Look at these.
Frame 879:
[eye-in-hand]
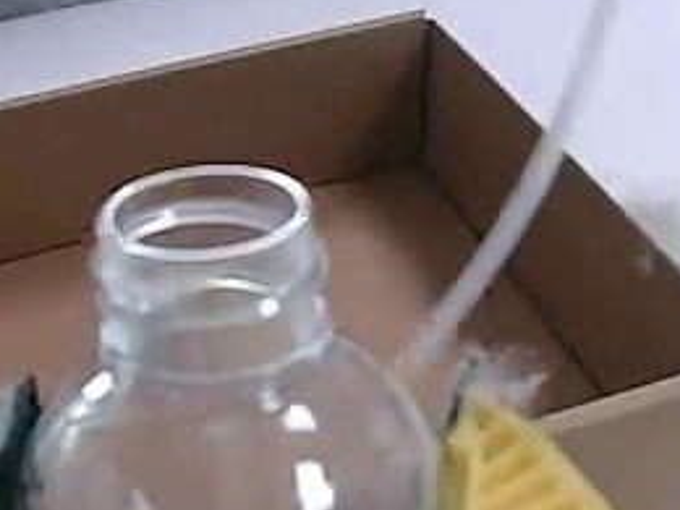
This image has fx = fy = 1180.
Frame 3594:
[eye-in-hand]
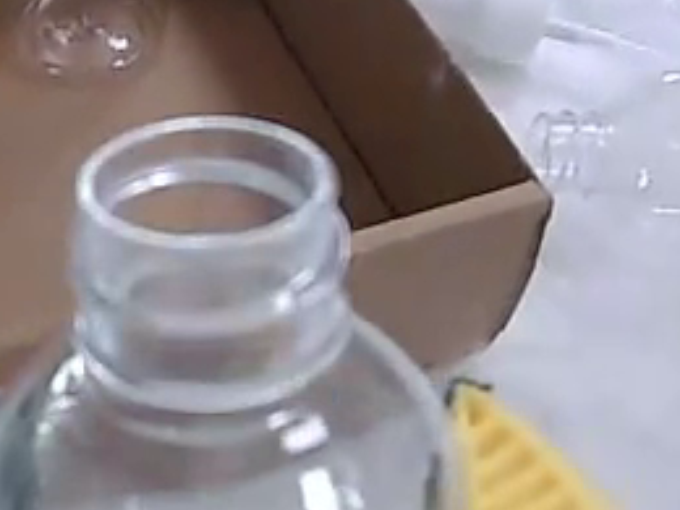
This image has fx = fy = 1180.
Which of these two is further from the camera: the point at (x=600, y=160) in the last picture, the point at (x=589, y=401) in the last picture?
the point at (x=600, y=160) in the last picture
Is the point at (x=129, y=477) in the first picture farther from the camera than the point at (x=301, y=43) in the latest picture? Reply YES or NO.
NO
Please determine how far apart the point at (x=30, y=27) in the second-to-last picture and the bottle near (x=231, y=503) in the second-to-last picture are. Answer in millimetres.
373 millimeters
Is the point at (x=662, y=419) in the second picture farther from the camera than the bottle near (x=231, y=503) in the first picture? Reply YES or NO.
YES
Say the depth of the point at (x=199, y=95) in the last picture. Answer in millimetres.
298 millimeters
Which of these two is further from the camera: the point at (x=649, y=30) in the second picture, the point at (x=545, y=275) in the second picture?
the point at (x=649, y=30) in the second picture
